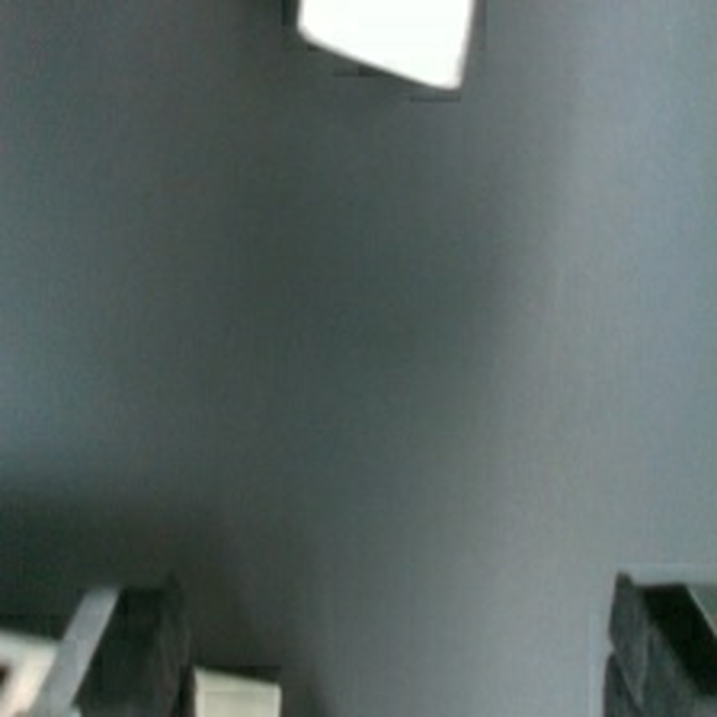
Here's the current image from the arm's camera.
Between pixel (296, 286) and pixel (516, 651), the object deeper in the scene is pixel (516, 651).
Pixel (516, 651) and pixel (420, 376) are 6 centimeters apart.
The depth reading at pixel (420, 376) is 14 centimeters.
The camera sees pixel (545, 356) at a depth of 14 centimeters.
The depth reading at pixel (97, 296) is 13 centimeters.
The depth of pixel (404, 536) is 15 centimeters.
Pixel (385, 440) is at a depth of 14 centimeters.
